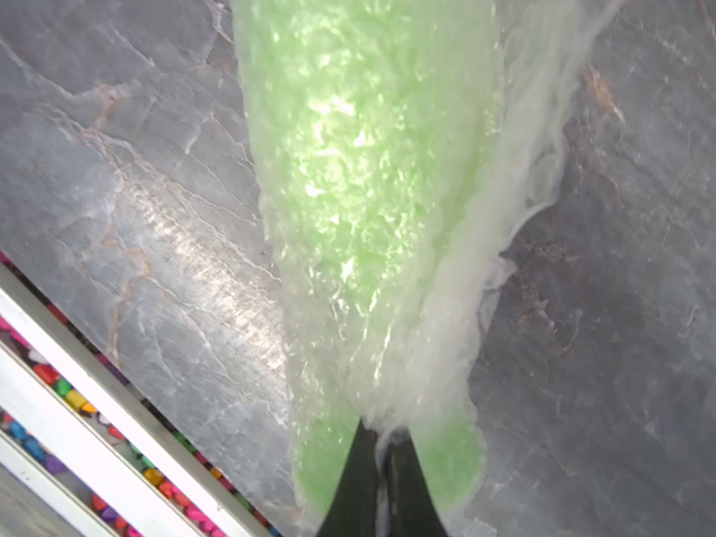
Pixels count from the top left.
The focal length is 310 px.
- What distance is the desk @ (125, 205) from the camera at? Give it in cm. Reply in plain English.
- Judging by eye, the desk @ (125, 205) is 15.7 centimeters from the camera.
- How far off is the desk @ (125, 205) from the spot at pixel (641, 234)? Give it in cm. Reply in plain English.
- In the real scene, the spot at pixel (641, 234) and the desk @ (125, 205) are separated by 29.4 centimeters, point to point.
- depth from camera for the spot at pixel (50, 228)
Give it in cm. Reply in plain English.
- The spot at pixel (50, 228) sits 15.6 centimeters from the camera.
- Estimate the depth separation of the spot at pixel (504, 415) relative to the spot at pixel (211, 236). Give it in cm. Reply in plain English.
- Seen from the camera, the spot at pixel (504, 415) lies further off than the spot at pixel (211, 236) by about 2.8 centimeters.
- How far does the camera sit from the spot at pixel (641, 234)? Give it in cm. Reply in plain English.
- The distance between the lens and the spot at pixel (641, 234) is 18.4 centimeters.
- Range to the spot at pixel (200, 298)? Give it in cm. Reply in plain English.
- The spot at pixel (200, 298) sits 16.6 centimeters from the camera.
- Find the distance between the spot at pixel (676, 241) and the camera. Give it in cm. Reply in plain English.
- In camera coordinates, the spot at pixel (676, 241) has a depth of 18.7 centimeters.
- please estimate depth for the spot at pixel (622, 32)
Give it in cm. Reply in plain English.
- The depth of the spot at pixel (622, 32) is 16.8 centimeters.
